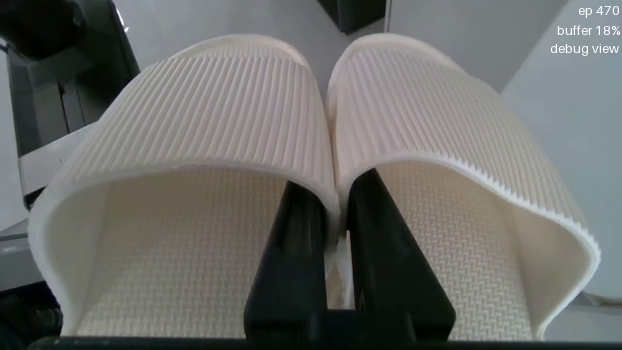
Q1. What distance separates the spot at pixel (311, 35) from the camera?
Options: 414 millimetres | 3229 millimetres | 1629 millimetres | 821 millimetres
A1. 821 millimetres

